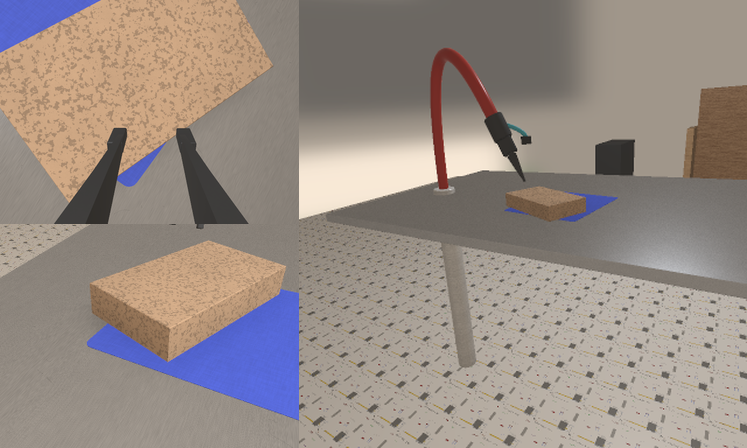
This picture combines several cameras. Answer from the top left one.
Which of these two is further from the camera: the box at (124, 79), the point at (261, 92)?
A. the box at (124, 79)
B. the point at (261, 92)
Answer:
B. the point at (261, 92)
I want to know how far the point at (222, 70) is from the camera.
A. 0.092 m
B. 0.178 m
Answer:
B. 0.178 m
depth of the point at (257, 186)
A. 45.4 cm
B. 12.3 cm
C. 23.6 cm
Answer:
C. 23.6 cm
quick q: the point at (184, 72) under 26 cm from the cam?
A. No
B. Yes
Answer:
B. Yes
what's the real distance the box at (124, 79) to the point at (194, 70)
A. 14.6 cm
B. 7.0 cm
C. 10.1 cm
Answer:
B. 7.0 cm
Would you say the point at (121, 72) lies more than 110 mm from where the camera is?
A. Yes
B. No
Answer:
A. Yes
